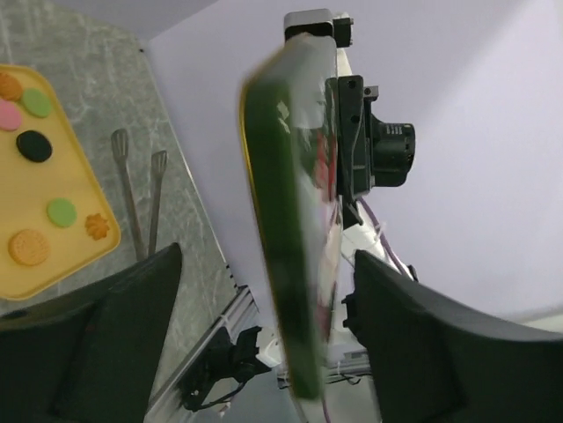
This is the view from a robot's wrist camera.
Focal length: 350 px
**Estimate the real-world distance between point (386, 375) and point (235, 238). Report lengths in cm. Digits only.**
88.3

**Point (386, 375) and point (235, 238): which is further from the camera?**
point (235, 238)

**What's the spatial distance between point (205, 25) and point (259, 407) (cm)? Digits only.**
96.8

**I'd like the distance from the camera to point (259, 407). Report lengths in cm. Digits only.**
87.4

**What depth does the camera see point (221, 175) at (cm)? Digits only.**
93.2

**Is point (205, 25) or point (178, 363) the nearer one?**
point (178, 363)

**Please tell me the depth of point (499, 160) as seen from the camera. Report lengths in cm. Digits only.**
78.0

